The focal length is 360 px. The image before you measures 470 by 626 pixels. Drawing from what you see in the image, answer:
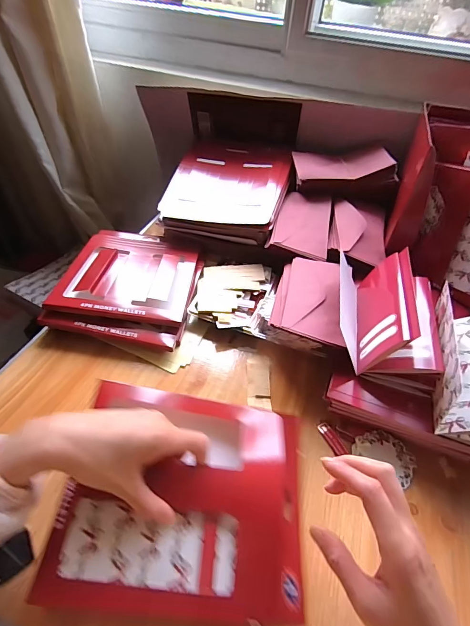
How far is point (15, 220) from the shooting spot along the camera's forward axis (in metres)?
1.19

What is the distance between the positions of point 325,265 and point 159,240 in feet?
1.07

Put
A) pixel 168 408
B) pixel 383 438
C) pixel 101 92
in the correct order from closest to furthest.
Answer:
pixel 168 408 → pixel 383 438 → pixel 101 92

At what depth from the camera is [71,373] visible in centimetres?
48.0

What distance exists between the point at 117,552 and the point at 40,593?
0.206ft

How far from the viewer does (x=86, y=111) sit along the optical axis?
824 millimetres

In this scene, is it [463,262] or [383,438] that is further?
[463,262]

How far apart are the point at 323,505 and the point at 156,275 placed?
39.7 centimetres

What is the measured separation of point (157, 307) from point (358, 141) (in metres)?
0.54

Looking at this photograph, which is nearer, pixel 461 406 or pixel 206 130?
pixel 461 406

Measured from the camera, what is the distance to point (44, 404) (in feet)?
1.46

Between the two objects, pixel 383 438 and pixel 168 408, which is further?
pixel 383 438

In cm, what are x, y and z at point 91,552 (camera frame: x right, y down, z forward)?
(-12.4, 20.7, 30.8)

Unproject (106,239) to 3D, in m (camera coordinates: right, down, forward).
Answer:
(-0.234, -0.133, 0.648)

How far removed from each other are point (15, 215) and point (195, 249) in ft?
2.83

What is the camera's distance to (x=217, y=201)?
2.127ft

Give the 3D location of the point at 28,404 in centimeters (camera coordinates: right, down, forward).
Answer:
(-25.5, 11.3, 44.1)

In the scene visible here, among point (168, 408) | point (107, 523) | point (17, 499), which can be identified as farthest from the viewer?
point (168, 408)

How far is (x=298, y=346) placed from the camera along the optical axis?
0.51 metres

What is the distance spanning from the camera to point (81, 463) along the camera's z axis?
28.9cm

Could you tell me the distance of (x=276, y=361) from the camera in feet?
1.68

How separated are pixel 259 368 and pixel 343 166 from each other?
1.451ft

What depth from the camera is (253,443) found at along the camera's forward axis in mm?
371
